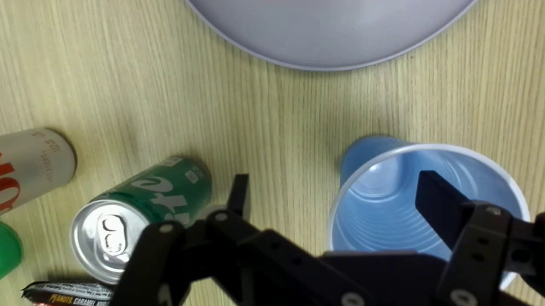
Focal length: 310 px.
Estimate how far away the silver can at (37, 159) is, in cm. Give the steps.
Physical size ~ 5.8 cm
Edges: (37, 128), (37, 196)
Size in the image = 196 - 128 = 68 px
Distance = focal length * physical size / size in the image = 310 * 5.8 / 68 = 26.4 cm
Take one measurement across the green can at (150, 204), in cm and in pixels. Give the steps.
Physical size ~ 11.4 cm
Edges: (79, 260), (202, 164)
Size in the image = sqrt((202 - 79)**2 + (260 - 164)**2) = 156 px
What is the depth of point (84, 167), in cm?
29.0
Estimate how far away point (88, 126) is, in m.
0.281
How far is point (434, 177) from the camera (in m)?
0.145
